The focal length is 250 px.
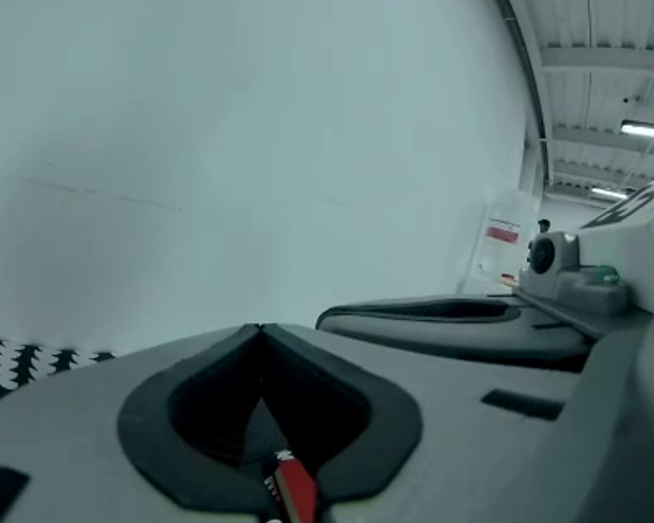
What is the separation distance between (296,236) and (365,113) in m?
0.369

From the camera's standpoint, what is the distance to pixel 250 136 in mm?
411

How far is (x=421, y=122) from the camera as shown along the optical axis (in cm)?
75.9

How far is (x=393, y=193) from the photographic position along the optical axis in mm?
753

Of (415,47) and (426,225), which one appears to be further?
(426,225)

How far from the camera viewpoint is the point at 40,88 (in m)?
0.143

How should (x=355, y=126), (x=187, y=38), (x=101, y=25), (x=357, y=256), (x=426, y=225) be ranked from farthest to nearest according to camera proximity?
1. (x=426, y=225)
2. (x=357, y=256)
3. (x=355, y=126)
4. (x=187, y=38)
5. (x=101, y=25)

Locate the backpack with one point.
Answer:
[468,334]

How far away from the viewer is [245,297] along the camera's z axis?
0.530m

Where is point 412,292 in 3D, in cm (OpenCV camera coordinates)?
(33.0, 12.6, 101.6)

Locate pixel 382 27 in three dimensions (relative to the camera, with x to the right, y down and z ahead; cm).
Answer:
(20.7, -64.2, 53.6)

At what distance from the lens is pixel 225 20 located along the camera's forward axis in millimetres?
290

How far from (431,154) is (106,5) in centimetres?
98.3

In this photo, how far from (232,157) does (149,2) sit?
32.1cm

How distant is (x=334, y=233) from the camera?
2.111 feet

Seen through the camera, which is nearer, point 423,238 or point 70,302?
point 70,302

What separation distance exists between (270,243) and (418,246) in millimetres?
610

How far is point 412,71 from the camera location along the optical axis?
2.180 ft
